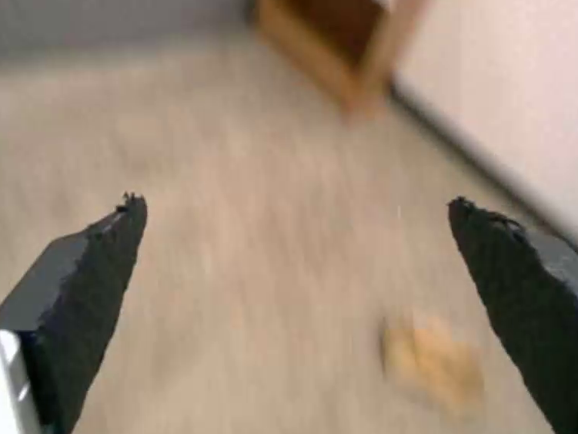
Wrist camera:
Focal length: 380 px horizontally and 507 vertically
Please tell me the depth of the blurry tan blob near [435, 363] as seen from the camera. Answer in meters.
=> That's 0.652 m.
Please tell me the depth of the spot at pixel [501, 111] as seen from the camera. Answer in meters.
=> That's 1.195 m.
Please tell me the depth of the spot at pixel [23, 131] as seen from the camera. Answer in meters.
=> That's 0.563 m.
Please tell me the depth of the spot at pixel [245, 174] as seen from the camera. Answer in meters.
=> That's 0.714 m.
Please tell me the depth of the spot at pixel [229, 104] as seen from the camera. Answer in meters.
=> That's 0.818 m.
